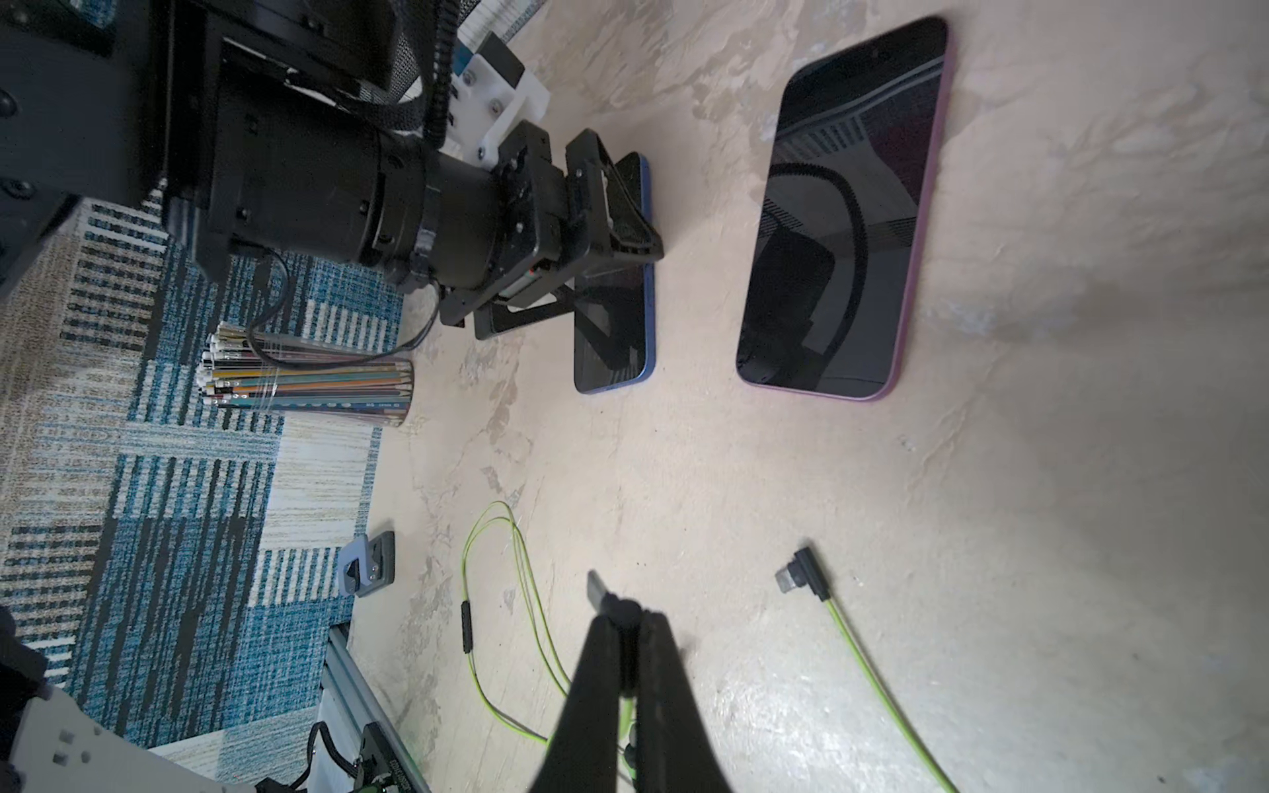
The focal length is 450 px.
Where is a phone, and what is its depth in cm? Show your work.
Pixel: (866, 103)
Edge pixels: (813, 393), (874, 39)
Span in pixels = √((874 − 813)² + (393 − 39)²) = 359 px
Actual span ≈ 15.5 cm
Depth = focal length × actual span / span in pixels = 450 × 15.5 / 359 = 19.4 cm
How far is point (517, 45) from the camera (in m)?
0.49
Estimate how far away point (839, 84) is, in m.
0.21
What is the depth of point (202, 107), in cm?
14.4
